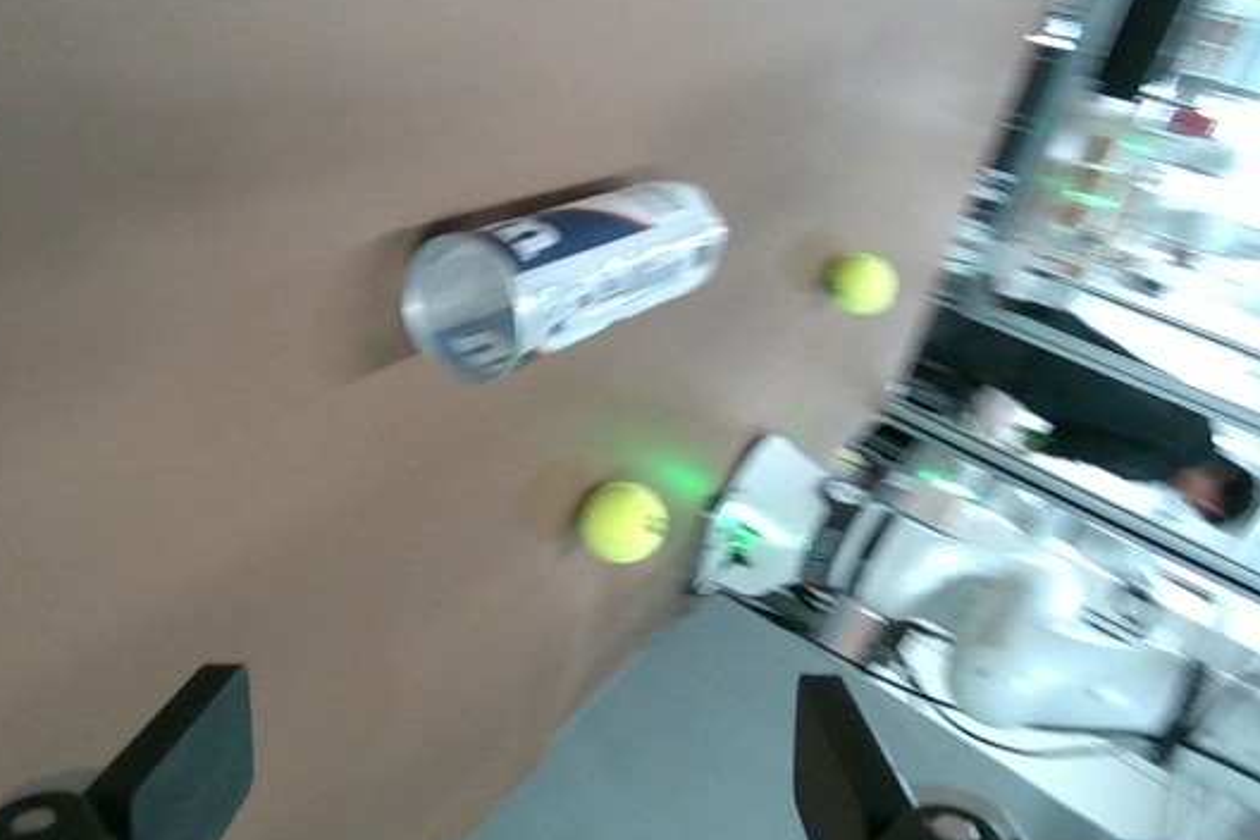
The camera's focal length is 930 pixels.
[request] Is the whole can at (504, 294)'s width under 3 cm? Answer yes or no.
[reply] no
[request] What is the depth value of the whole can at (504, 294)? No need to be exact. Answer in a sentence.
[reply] I'd say 43 cm.
